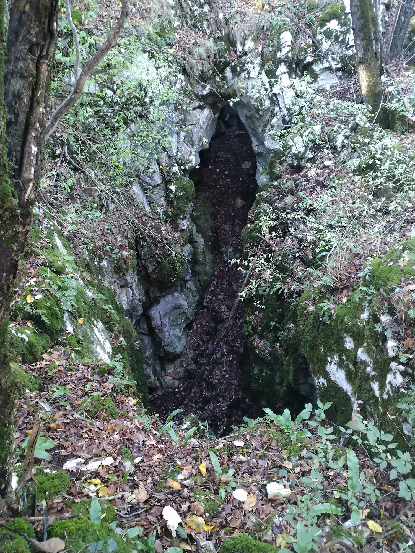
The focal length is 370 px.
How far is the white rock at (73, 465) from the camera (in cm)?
198.0
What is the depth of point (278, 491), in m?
1.854
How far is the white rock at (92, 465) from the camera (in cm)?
193.0
